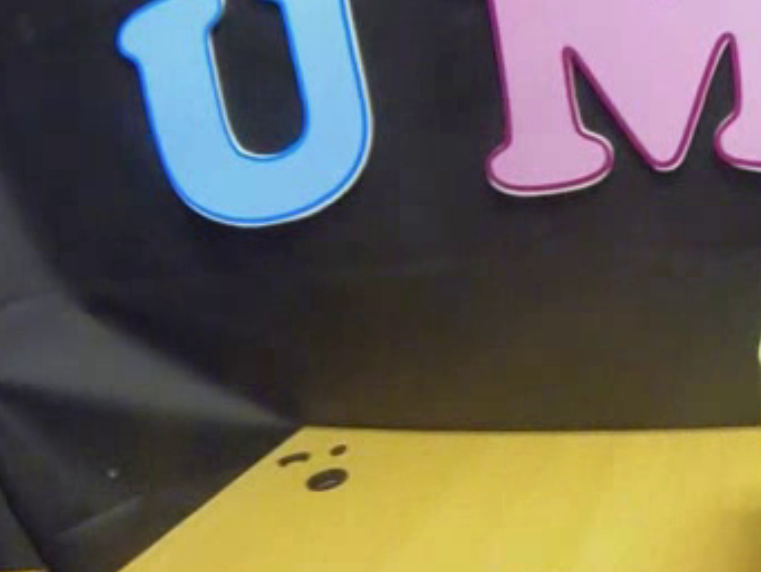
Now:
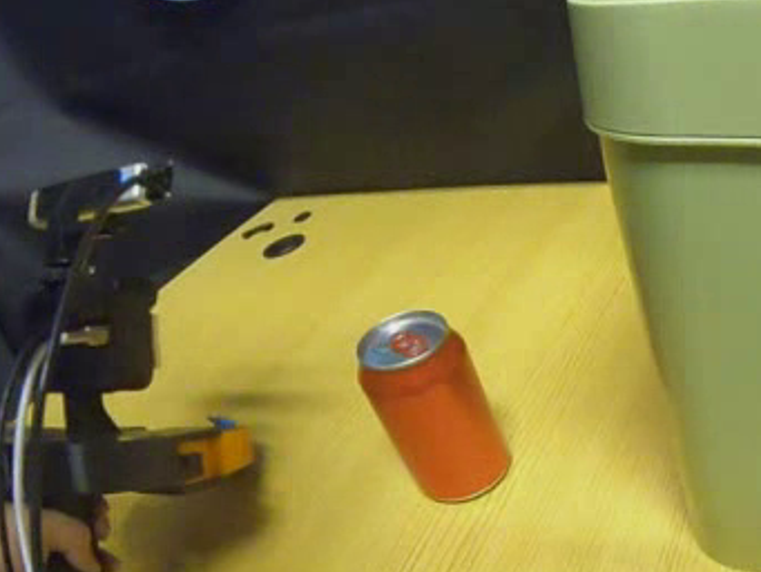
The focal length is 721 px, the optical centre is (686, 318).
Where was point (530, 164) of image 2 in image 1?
[568, 413]
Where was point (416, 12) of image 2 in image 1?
[473, 267]
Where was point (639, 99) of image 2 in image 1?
out of view
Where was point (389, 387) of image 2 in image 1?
out of view
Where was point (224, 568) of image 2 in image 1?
out of view
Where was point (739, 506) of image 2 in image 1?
out of view
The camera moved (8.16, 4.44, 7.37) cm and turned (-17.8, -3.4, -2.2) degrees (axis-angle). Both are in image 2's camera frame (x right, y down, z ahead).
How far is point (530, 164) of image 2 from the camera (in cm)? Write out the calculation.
Match in image 1: (568, 413)
Lens distortion: too large to triangulate
Estimated depth ≈ 70.6 cm
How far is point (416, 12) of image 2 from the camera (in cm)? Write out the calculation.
Match in image 1: (473, 267)
Lens distortion: too large to triangulate
Estimated depth ≈ 56.1 cm
